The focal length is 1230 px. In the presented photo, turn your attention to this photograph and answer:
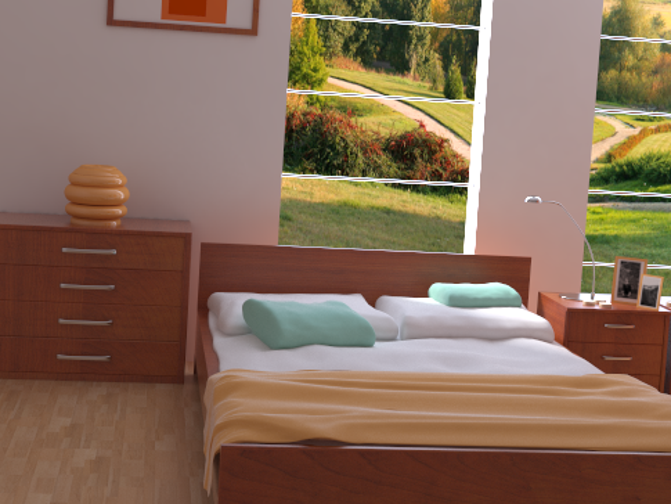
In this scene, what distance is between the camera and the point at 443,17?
7.46 meters

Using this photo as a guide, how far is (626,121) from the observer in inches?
295

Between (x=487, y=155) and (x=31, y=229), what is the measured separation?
79.6 inches

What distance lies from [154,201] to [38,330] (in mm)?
773

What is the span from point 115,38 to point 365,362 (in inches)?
75.8

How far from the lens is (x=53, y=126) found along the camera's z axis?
5.20 m

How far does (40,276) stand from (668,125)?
421 cm

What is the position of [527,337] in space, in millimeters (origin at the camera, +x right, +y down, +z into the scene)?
(741, 326, 4760)

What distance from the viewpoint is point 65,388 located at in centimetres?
484

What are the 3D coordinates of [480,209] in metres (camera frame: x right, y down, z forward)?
(0.65, -0.19, 5.52)

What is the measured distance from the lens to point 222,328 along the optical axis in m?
4.57

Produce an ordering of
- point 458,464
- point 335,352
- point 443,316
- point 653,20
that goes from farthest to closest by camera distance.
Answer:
point 653,20 → point 443,316 → point 335,352 → point 458,464

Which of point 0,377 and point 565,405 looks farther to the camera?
point 0,377

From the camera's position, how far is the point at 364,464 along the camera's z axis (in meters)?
3.28

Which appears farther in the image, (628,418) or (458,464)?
(628,418)

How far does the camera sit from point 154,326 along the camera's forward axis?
4.98m

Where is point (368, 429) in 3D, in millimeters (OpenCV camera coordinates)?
(90, 482, 3373)

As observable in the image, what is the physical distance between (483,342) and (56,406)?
5.30 feet

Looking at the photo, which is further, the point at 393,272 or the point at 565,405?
the point at 393,272

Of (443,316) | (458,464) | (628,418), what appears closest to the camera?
(458,464)

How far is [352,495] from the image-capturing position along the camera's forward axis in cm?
329

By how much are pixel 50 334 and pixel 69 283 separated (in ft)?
0.72

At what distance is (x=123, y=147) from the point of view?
526 cm
